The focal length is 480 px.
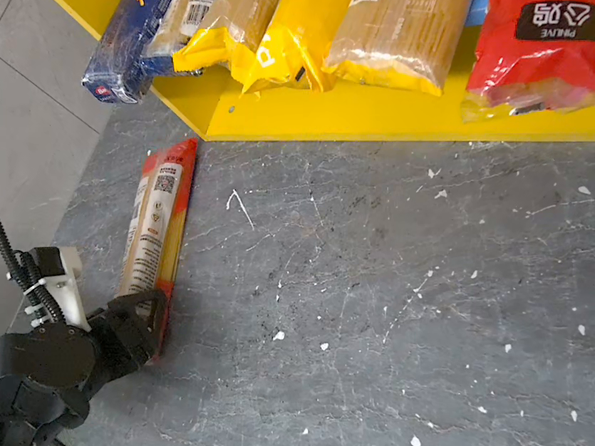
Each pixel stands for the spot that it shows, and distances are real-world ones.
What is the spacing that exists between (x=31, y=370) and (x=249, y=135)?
348 millimetres

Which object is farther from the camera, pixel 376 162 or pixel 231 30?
pixel 376 162

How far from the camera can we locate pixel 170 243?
1.926 feet

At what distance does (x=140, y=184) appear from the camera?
0.70 m

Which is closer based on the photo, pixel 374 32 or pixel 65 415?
pixel 374 32

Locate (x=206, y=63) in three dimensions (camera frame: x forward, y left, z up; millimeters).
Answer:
(409, 76, 123)

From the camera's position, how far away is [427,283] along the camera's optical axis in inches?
16.13

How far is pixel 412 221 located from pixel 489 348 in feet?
0.42

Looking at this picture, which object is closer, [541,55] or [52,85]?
[541,55]

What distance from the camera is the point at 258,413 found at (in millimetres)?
441

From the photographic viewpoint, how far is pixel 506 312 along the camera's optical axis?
368 mm

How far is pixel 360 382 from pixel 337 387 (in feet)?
0.07

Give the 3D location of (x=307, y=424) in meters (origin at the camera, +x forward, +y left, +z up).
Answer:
(0.412, -0.008, -0.168)

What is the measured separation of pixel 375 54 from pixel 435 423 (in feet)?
0.84

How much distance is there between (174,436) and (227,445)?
0.07 m

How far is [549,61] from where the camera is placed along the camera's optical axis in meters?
0.25

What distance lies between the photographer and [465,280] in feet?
1.30

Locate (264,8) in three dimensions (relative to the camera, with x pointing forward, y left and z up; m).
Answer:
(0.397, 0.027, 0.160)

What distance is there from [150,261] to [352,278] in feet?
0.85

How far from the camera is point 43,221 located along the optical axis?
828 millimetres

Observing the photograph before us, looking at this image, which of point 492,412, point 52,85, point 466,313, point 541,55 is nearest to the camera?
point 541,55

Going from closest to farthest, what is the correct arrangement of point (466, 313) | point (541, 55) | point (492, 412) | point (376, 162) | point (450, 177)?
point (541, 55), point (492, 412), point (466, 313), point (450, 177), point (376, 162)

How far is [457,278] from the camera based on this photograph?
0.40m
